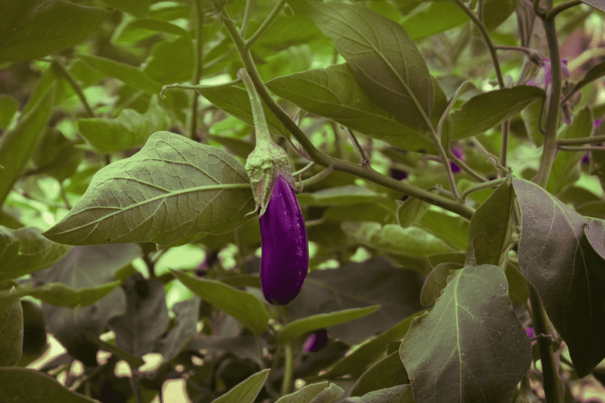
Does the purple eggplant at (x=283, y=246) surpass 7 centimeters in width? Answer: no
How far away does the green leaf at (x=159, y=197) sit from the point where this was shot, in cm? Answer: 41.3 centimeters
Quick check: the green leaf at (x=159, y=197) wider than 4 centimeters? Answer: yes
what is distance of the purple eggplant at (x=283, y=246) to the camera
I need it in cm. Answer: 41.3 centimeters
